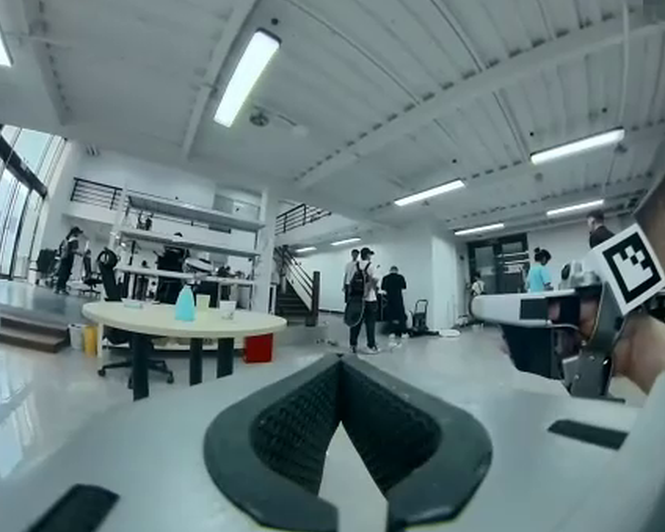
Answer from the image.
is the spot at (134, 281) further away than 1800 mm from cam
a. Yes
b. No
a
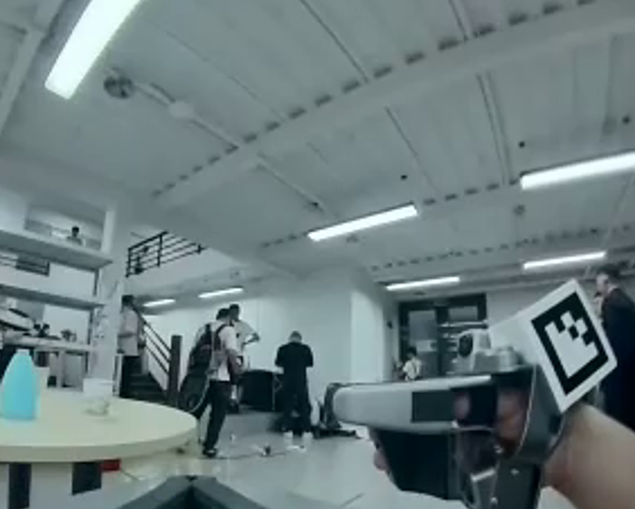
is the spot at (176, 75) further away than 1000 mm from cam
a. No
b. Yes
b
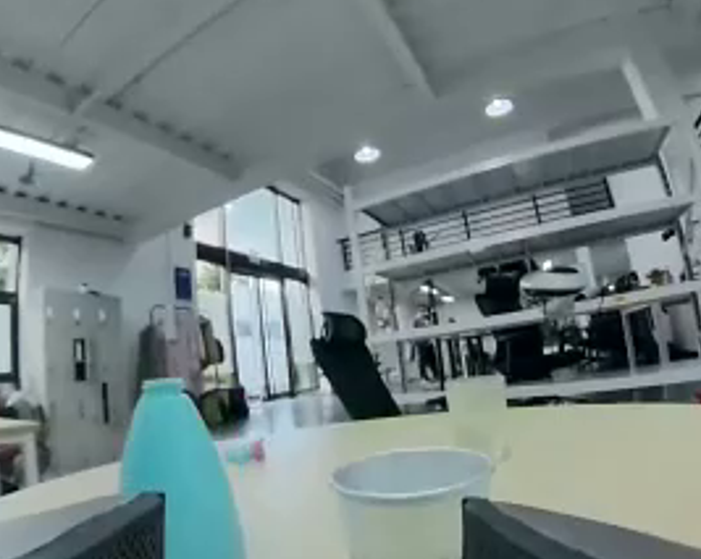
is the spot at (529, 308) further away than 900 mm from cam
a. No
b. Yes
b
